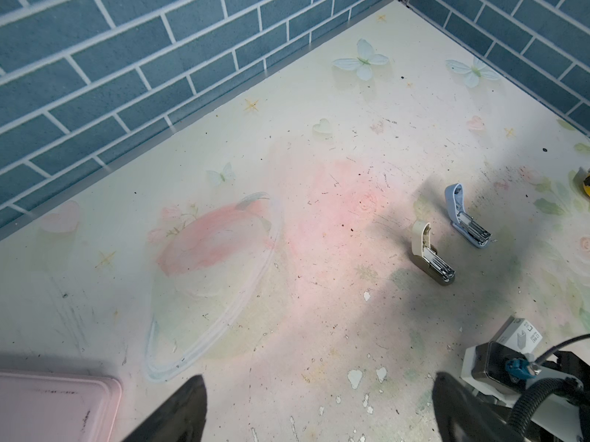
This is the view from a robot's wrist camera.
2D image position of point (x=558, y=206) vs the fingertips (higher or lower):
higher
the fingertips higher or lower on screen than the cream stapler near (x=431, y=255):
lower
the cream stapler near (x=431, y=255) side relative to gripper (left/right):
right
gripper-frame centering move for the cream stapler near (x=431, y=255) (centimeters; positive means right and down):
(17, 9)
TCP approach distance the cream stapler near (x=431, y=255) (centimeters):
25
